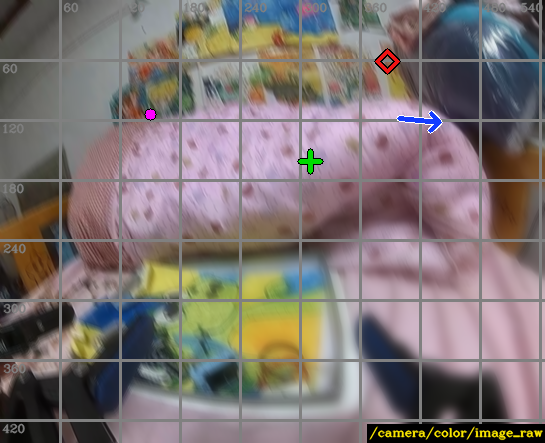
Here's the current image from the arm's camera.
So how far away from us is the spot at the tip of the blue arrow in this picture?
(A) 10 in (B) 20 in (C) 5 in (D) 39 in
(A) 10 in
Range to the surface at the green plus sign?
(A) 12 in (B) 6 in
(A) 12 in
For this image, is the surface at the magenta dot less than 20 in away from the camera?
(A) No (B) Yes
(A) No
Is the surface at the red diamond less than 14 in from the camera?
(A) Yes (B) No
(B) No
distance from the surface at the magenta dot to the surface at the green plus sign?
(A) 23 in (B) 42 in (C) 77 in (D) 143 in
(B) 42 in
